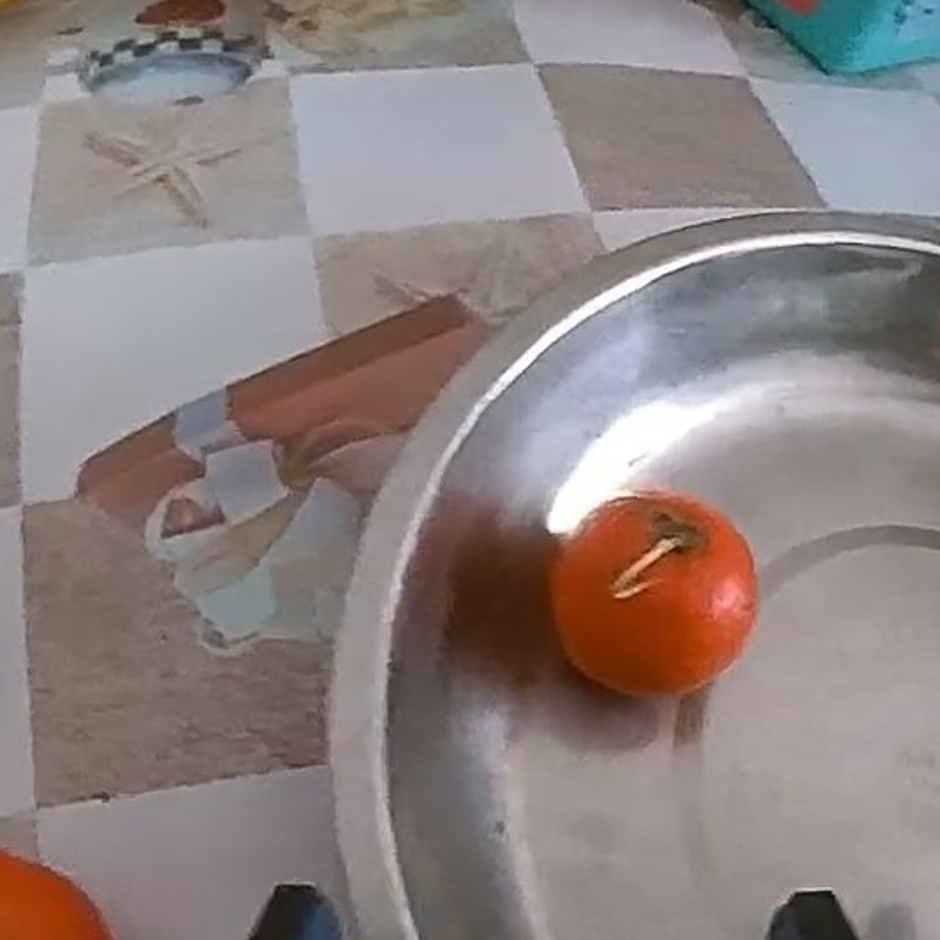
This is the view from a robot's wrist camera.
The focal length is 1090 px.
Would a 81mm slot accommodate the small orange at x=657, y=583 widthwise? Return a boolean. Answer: True
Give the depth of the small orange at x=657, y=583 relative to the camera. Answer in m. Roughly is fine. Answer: That's 0.18m.
